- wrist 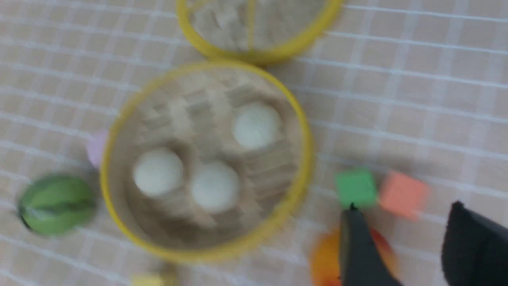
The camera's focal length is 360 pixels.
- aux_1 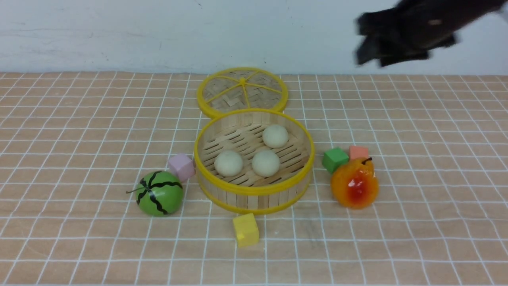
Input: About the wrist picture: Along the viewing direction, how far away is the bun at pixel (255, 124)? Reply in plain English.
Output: Looks like 36.6cm.
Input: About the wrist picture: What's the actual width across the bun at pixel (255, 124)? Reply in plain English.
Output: The bun at pixel (255, 124): about 5.2cm.
